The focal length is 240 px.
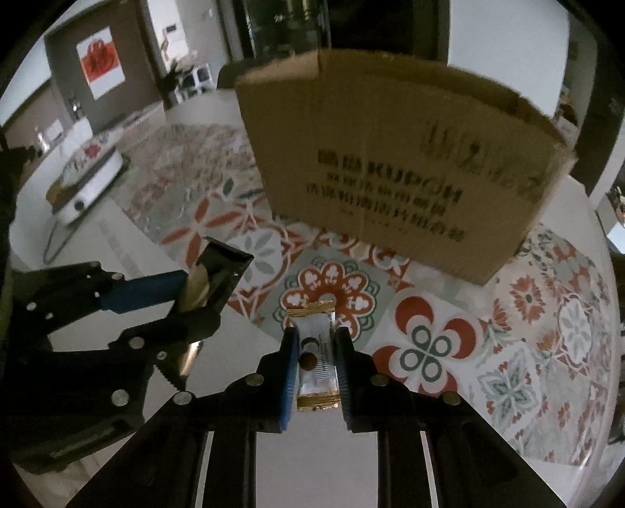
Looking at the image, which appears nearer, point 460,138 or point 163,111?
point 460,138

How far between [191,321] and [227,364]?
91 millimetres

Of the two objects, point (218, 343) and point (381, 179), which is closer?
point (381, 179)

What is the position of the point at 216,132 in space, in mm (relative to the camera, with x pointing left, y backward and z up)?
(217, -429, 295)

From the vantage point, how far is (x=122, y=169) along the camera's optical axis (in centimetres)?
44.0

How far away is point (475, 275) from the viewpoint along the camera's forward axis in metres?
0.176

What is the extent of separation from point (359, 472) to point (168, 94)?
2.579m

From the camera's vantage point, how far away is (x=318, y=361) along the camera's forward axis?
0.346 ft

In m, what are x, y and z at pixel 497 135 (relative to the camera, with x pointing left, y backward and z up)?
(-0.093, -0.083, 0.069)

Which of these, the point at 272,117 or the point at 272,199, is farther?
the point at 272,199

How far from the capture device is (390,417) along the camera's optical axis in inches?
2.35

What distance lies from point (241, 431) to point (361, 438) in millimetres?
123

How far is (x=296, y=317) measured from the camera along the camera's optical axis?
4.73 inches

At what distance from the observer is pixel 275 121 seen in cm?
14.7

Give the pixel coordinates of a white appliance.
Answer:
(86, 183)

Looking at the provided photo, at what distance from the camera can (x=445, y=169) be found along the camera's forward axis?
0.391 feet

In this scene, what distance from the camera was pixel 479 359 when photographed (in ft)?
0.503

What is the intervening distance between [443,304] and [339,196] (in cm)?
12.5
